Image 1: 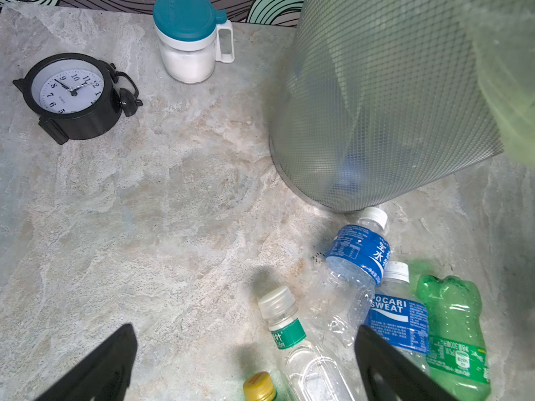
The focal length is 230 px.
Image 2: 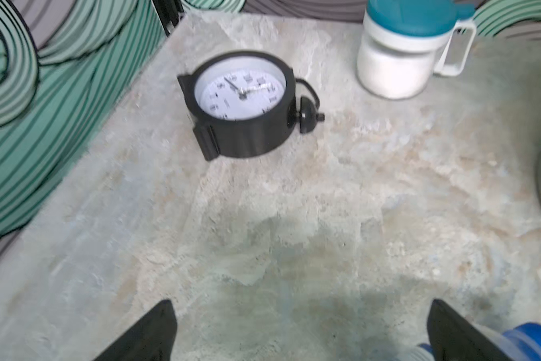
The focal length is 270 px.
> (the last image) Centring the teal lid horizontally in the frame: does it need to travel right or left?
Left
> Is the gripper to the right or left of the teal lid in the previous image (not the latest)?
Right
